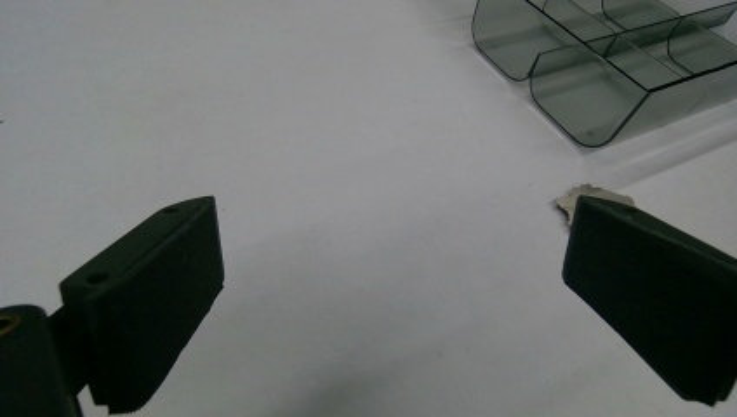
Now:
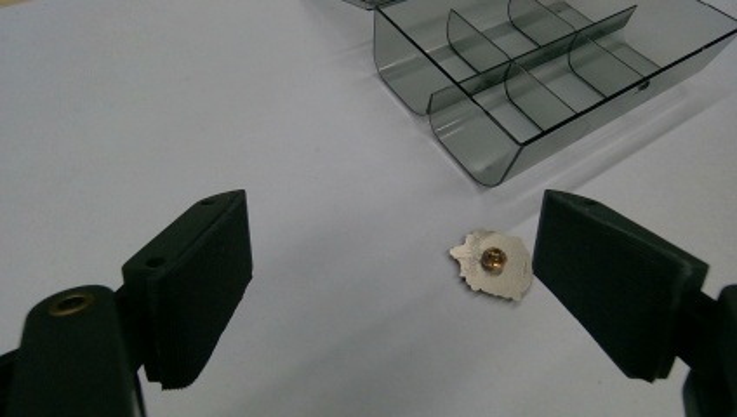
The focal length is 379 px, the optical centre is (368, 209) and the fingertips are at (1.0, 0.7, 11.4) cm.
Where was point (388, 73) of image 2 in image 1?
[485, 43]
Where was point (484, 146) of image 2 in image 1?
[588, 111]
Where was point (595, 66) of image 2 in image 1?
[693, 57]
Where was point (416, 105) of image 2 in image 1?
[514, 71]
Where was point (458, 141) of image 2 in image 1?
[559, 105]
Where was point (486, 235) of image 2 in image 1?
[592, 191]
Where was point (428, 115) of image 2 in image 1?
[529, 79]
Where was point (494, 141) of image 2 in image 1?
[602, 103]
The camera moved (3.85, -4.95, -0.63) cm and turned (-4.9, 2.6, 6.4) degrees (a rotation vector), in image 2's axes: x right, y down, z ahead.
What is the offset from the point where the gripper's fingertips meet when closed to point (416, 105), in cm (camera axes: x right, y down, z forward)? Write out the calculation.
Match in image 1: (514, 71)
Lens distortion: small
Corrected for the turn = (514, 71) rotated by (4.9, -2.6, -6.4) degrees = (481, 21)
Parallax in y = 21 − 105 = -84 px
Pixels from centre = 21 − 209 = -188 px
Depth = (focal length × move down − pixels from centre × move ahead) ÷ parallax = (379 × (-4.95) − (-188) × (-0.63)) ÷ (-84) = (-1876.05 − 118.44) ÷ (-84) = -1994.49 ÷ (-84) = 23.7 cm
Right of the camera = (x − centre x) × depth ÷ focal length = (416 − 368) × 23.7 ÷ 379 = 3.0 cm
Down from the camera = (y − centre y) × depth ÷ focal length = (105 − 209) × 23.7 ÷ 379 = -6.5 cm
Offset = (right, down, depth) − fingertips = (3.0, -6.5, 23.7) − (1.0, 0.7, 11.4) = (2.0, -7.2, 12.3) cm
Is that point where the fingertips would close? no
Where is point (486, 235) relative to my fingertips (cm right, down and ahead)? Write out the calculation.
Match in image 1: (592, 191)
Lens distortion: small
Corrected for the turn = (592, 191) rotated by (4.9, -2.6, -6.4) degrees = (566, 136)
Parallax in y = 136 − 235 = -99 px
Pixels from centre = 136 − 209 = -73 px
Depth = (focal length × move down − pixels from centre × move ahead) ÷ parallax = (379 × (-4.95) − (-73) × (-0.63)) ÷ (-99) = (-1876.05 − 45.99) ÷ (-99) = -1922.04 ÷ (-99) = 19.4 cm
Right of the camera = (x − centre x) × depth ÷ focal length = (486 − 368) × 19.4 ÷ 379 = 6.0 cm
Down from the camera = (y − centre y) × depth ÷ focal length = (235 − 209) × 19.4 ÷ 379 = 1.3 cm
Offset = (right, down, depth) − fingertips = (6.0, 1.3, 19.4) − (1.0, 0.7, 11.4) = (5.0, 0.6, 8.0) cm
Is that point where the fingertips would close? no
